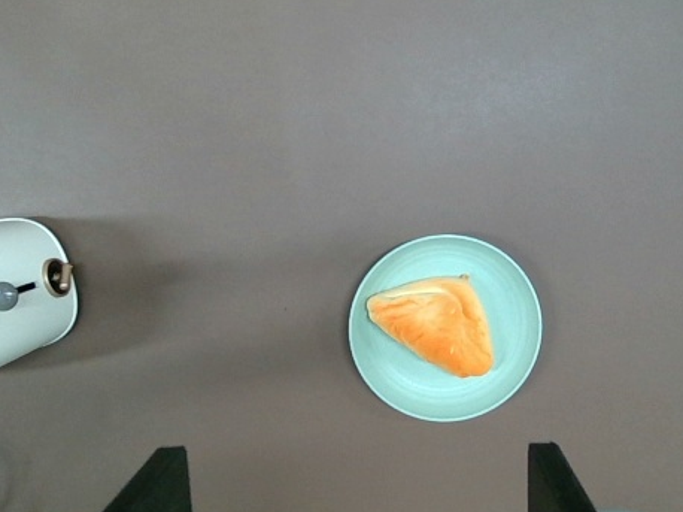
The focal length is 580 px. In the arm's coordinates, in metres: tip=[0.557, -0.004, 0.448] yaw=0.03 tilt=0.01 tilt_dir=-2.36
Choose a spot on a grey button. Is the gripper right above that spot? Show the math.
Grey button: pixel (2, 296)
Where the gripper would land: (396, 235)
Offset right in the image ≈ -0.320 m
Offset up in the image ≈ -0.025 m
Image right, in the arm's axes = (cos(yaw), sin(yaw)) = (cos(0.03), sin(0.03)) = (1.000, 0.030)
Image up, in the arm's axes = (-sin(yaw), cos(yaw)) = (-0.030, 1.000)
Move = offset right * image right + offset up * image up = -0.320 * (1.000, 0.030) + (-0.025) * (-0.030, 1.000) = (-0.319, -0.035) m
Target = tip + move = (0.557, -0.004) + (-0.319, -0.035) = (0.238, -0.039) m
Length of the move = sqrt((-0.319)^2 + (-0.035)^2) = 0.321 m
Lined up (within 0.02 m)? 0.321 >= 0.02, so no
